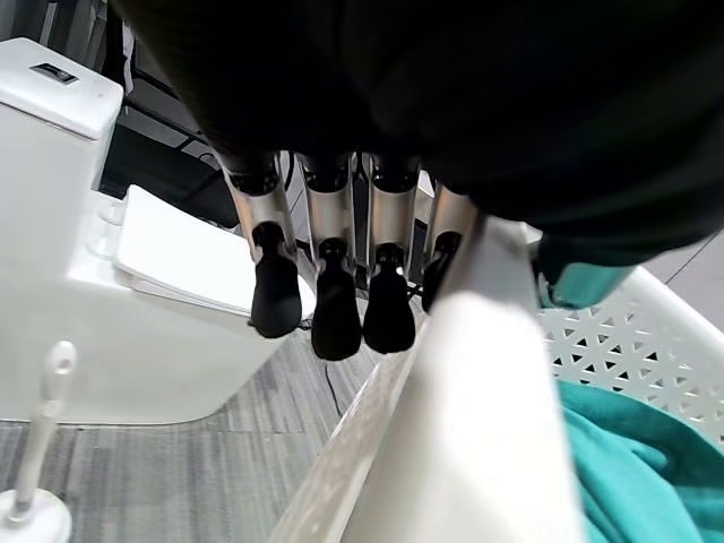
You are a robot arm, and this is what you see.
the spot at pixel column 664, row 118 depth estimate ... 4 cm.
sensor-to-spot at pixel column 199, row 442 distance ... 79 cm.
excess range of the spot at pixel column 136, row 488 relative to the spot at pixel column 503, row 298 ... 61 cm.
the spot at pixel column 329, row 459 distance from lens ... 13 cm.
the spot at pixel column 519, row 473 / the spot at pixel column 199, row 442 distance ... 89 cm.
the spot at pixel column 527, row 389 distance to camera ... 7 cm.
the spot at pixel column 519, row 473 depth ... 5 cm.
